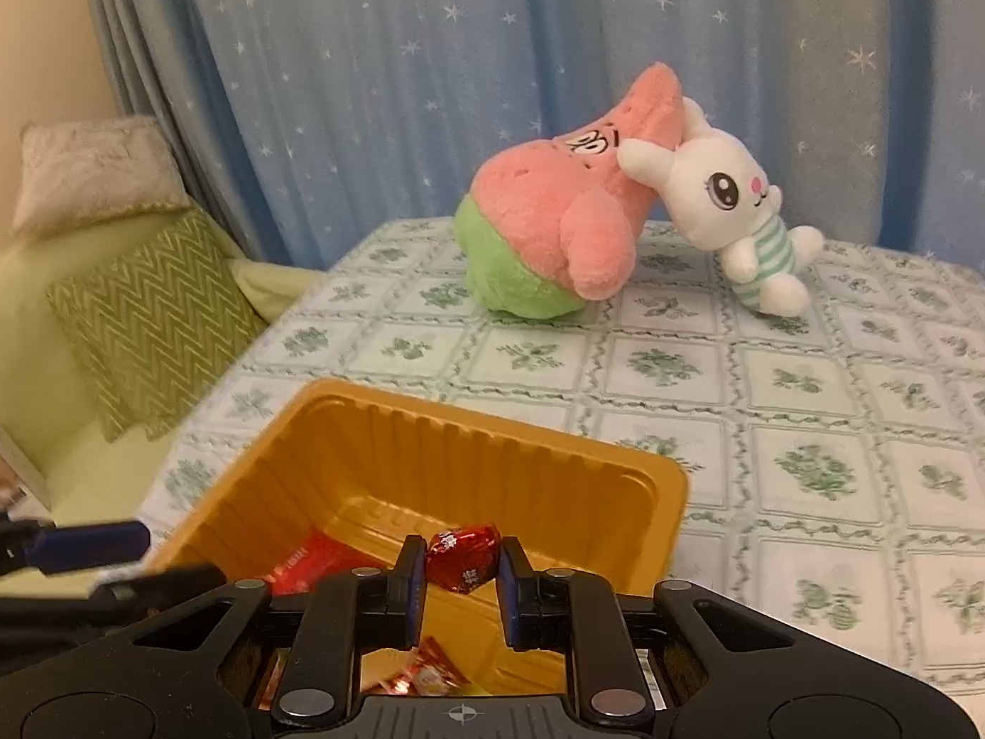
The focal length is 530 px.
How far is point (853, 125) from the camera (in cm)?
39.1
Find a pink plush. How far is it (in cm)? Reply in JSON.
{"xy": [567, 210], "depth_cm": 34.9}
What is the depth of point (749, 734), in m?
0.047
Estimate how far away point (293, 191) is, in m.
1.085
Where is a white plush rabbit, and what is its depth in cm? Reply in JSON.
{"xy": [721, 201], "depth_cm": 33.5}
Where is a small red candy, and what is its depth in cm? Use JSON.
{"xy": [461, 557], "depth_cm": 13.1}
